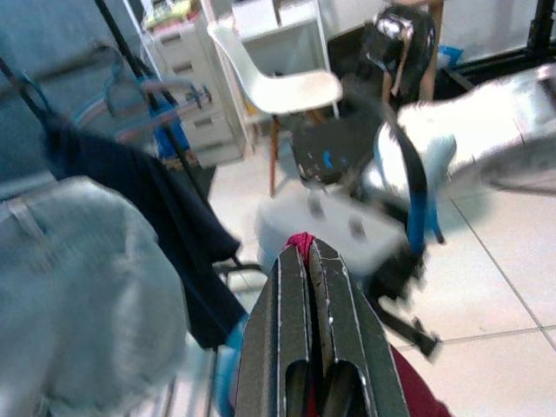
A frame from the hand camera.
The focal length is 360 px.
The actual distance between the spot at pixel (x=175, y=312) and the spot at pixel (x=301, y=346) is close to 50 cm.
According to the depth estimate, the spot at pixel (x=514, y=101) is 24 cm from the camera.
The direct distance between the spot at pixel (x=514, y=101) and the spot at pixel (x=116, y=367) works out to 51 cm.
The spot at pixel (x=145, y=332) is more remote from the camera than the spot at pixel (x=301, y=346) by 41 cm.
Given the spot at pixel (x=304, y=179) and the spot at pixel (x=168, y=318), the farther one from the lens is the spot at pixel (x=304, y=179).
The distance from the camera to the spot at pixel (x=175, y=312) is 53 cm.
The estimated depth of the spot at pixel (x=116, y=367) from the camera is 46 cm.
